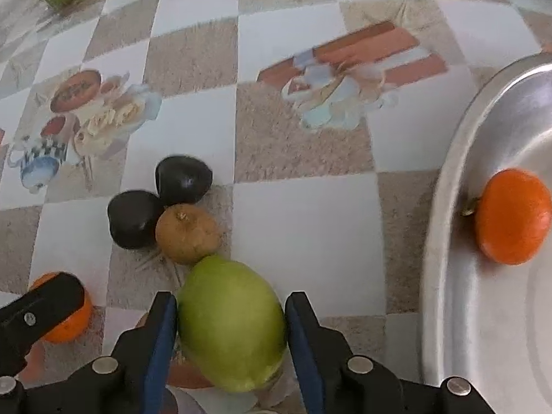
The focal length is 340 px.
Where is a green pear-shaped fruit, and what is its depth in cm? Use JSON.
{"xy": [232, 327], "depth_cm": 10.1}
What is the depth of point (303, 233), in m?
0.142
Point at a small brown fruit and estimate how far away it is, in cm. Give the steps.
Pixel: (186, 232)
Opposite edges: (160, 247), (213, 218)
Size in pixels = √((213 − 160)² + (247 − 218)²) = 60 px
True size ≈ 2.5 cm
Depth = focal length × true size / size in pixels = 340 × 2.5 / 60 = 14.2 cm
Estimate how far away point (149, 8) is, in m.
0.235
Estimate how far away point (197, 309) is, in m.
0.106
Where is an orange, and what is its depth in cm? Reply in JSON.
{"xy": [516, 210], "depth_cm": 8.7}
